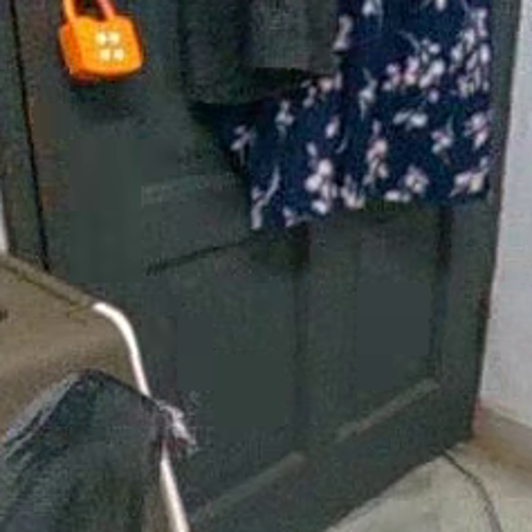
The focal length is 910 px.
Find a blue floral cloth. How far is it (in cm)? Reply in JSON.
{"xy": [393, 131], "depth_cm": 109.1}
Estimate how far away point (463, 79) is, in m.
1.076
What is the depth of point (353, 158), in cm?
105.5
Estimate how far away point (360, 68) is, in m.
1.001
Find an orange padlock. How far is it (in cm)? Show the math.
Position in the image: (99, 43)
Opposite edges: (59, 39), (133, 24)
Apparent span = sqrt((133 - 59)**2 + (39 - 24)**2) = 76 px
Actual span ~ 6.6 cm
Distance from the camera = focal length * actual span / apparent span = 910 * 6.6 / 76 = 79.0 cm
